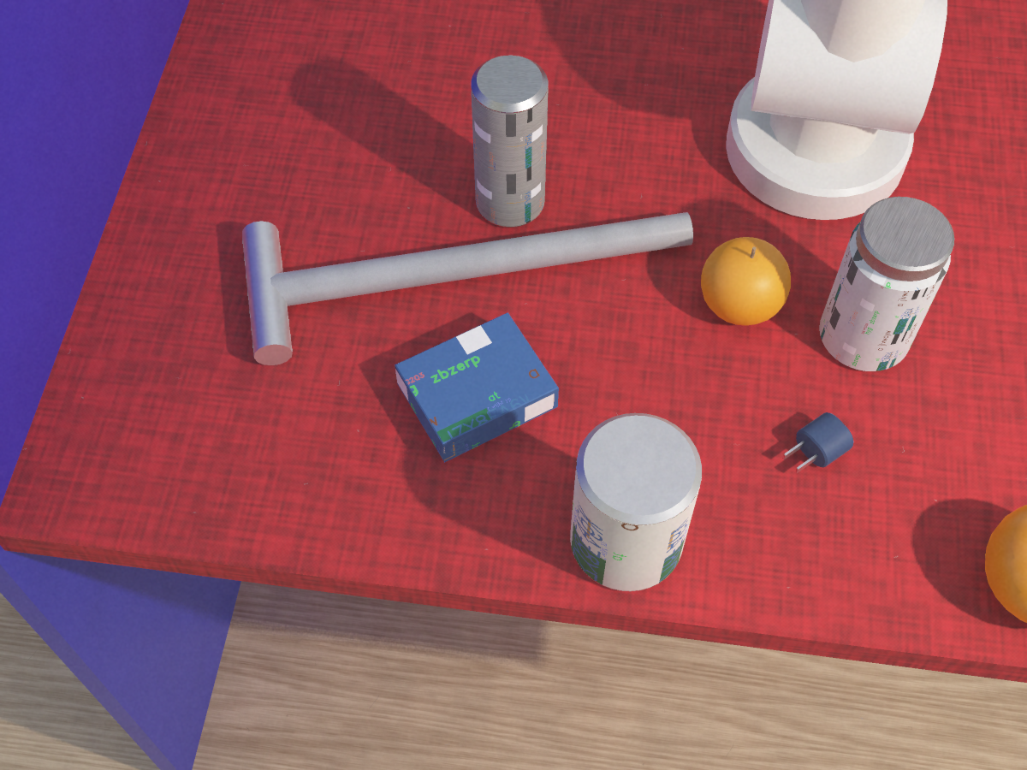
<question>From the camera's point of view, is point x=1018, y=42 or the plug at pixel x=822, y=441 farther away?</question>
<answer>point x=1018, y=42</answer>
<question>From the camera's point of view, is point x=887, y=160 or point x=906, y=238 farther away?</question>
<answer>point x=887, y=160</answer>
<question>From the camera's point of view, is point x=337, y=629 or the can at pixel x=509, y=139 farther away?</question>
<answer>point x=337, y=629</answer>
